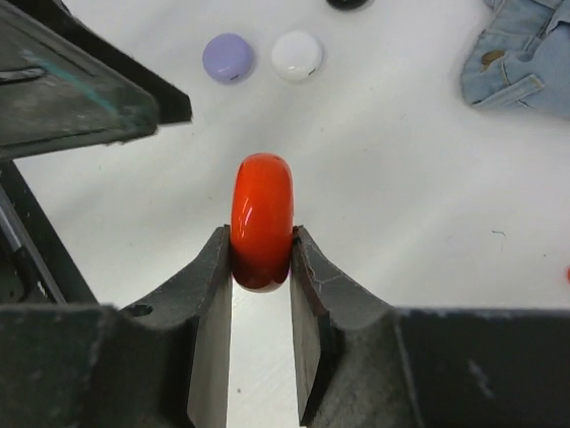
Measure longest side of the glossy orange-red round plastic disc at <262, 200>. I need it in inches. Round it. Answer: Roughly 2 inches.
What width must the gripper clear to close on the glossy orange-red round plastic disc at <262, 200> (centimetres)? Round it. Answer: I'd estimate 2 centimetres.
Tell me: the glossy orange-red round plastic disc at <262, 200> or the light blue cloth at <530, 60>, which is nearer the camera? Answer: That's the glossy orange-red round plastic disc.
